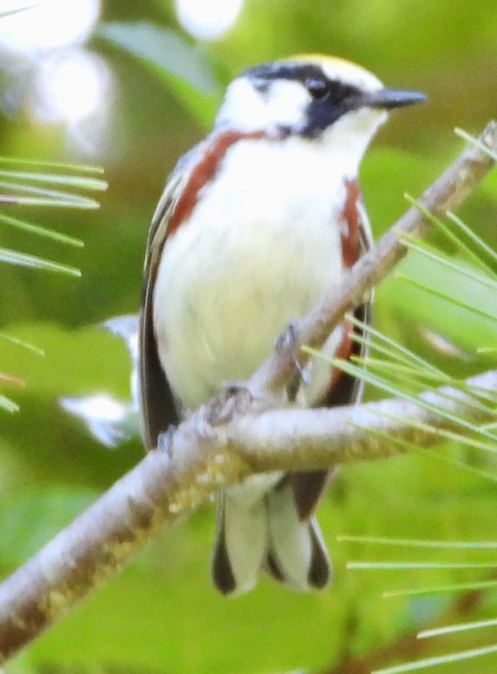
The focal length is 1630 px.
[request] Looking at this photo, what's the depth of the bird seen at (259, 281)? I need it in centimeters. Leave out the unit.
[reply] 30.0
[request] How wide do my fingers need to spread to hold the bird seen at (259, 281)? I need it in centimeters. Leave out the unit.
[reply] 4.3
